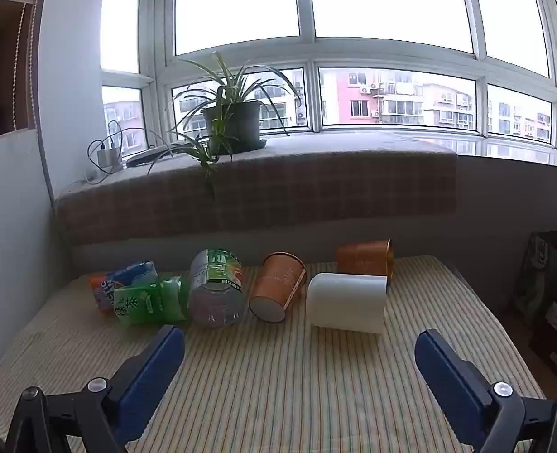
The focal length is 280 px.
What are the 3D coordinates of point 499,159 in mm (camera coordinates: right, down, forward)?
(490, -162, 467)

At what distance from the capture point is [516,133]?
3.884 feet

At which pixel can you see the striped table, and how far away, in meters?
(295, 407), 0.244 meters

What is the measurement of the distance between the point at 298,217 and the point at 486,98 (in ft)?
4.585

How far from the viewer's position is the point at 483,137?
1167 mm

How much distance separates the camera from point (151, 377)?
7.6cm

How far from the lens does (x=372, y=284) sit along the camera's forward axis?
317 millimetres

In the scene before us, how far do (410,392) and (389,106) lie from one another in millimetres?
1305

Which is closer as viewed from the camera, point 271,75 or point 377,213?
point 377,213

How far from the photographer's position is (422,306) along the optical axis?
363 millimetres

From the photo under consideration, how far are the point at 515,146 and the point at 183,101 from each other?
1849mm

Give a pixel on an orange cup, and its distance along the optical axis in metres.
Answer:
(278, 291), 0.364 metres

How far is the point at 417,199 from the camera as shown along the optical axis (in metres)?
0.512

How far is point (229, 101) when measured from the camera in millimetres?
578

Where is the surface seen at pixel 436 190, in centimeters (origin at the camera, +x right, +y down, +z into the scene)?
(32.1, -7.7, 50.1)

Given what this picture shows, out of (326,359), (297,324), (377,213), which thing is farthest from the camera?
(377,213)

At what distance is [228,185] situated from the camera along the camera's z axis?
20.54 inches

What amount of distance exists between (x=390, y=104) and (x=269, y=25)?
2.278ft

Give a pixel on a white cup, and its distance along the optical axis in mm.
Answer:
(348, 302), 315 mm
